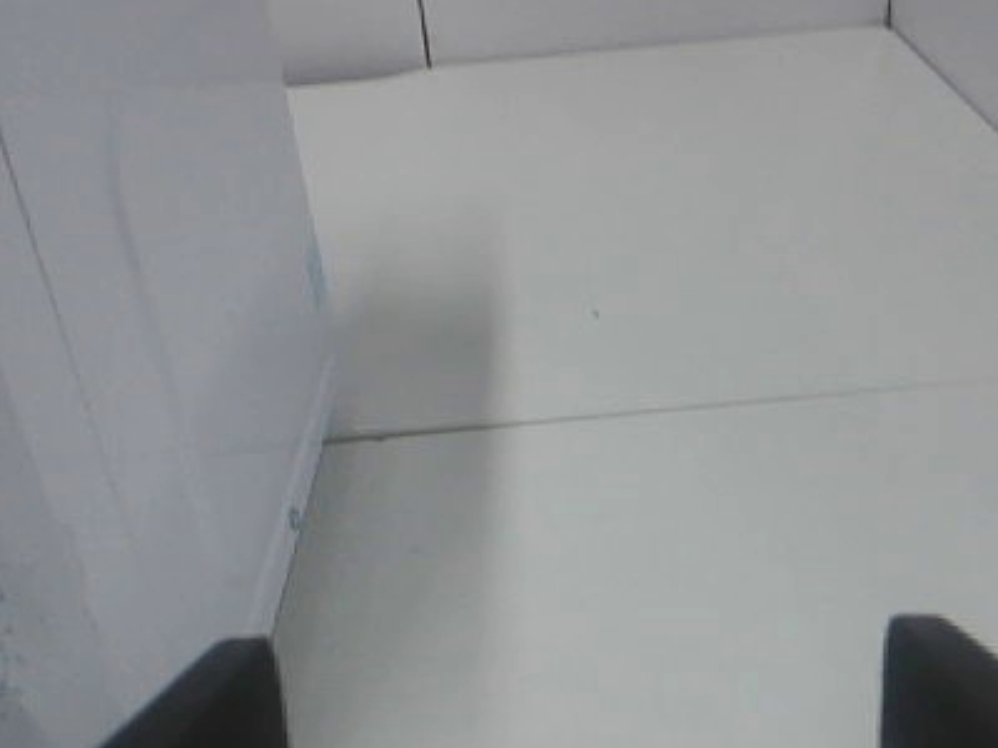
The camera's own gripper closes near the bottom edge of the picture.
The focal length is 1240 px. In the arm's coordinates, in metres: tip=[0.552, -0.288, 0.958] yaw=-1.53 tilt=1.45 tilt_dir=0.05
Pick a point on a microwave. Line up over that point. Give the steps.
Microwave: pixel (36, 210)
Spot straight below the gripper: below the picture
Error right in the picture ≈ -0.111 m
Error up in the picture ≈ 0.169 m
Picture right, in the arm's axes = (cos(yaw), sin(yaw)) = (cos(-1.53), sin(-1.53)) = (0.041, -0.999)
Picture up, in the arm's axes = (-sin(yaw), cos(yaw)) = (0.999, 0.041)
Move = error right * picture right + error up * picture up = -0.111 * (0.041, -0.999) + 0.169 * (0.999, 0.041) = (0.164, 0.118) m
Goal = tip + move = (0.552, -0.288) + (0.164, 0.118) = (0.716, -0.170) m
Length of the move = sqrt(0.164^2 + 0.118^2) = 0.202 m
Lined up already (within 0.02 m)? 0.202 >= 0.02, so no
